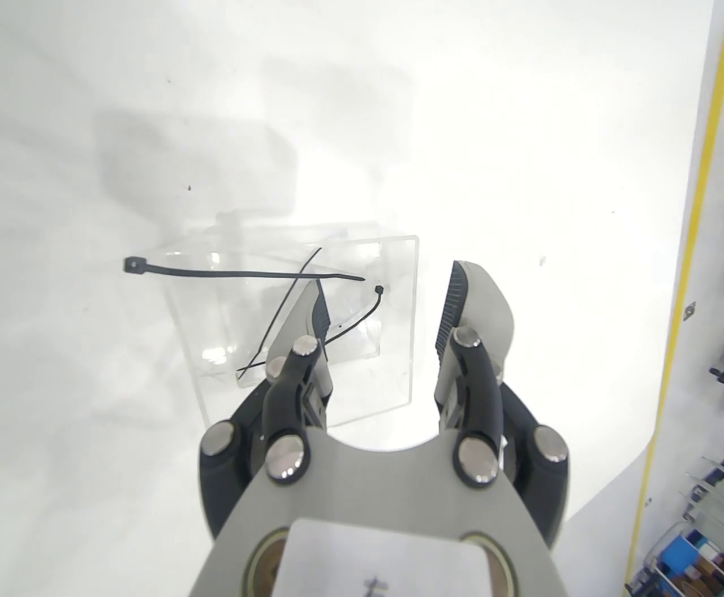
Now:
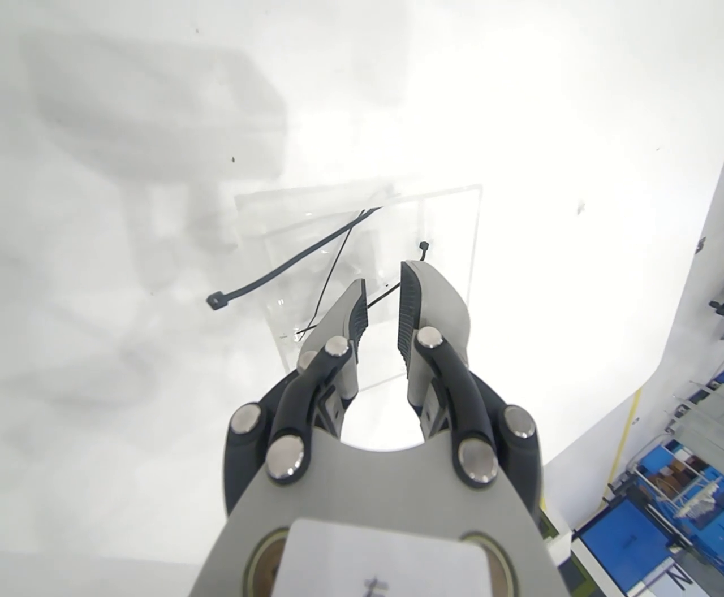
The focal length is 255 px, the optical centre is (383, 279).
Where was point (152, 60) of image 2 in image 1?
[123, 108]
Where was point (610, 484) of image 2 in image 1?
[627, 584]
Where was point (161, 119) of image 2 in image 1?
[123, 155]
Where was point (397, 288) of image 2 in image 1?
[352, 329]
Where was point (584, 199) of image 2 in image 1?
[543, 254]
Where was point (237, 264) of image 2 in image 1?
[181, 292]
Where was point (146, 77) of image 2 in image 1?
[115, 120]
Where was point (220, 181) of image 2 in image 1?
[173, 212]
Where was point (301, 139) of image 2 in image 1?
[258, 181]
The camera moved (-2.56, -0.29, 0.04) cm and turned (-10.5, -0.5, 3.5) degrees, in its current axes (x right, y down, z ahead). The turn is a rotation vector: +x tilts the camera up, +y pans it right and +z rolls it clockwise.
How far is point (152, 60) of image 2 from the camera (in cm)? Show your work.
Match in image 1: (123, 108)
Lens distortion: small
With the camera's turn undone = (123, 108) rotated by (10.5, 0.5, -3.5) degrees = (76, 52)
Shift in x = 76 - 152 = -76 px
Pixels from centre = 76 - 383 = -307 px
Depth = (focal length · move right - pixels from centre · move ahead) / shift = (255 · (-2.56) - (-307) · 0.04) / (-76) = (-652.8 - (-12.28)) / (-76) = -640.52 / (-76) = 8.4 cm
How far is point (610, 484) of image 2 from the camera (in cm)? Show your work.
Match in image 1: (627, 584)
Lens distortion: too large to triangulate
Depth ≈ 402.1 cm
